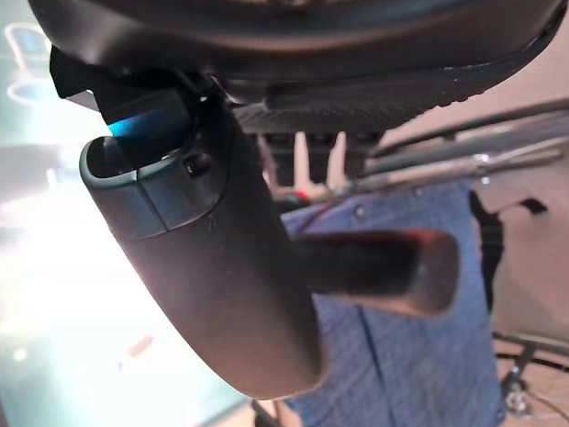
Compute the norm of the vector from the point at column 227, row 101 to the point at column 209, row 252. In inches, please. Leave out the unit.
1.4

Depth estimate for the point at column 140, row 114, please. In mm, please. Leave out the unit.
53

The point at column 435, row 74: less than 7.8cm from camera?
yep

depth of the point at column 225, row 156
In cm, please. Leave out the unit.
6.0

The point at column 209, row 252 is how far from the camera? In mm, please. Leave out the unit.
62

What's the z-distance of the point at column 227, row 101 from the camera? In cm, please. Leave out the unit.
6.5

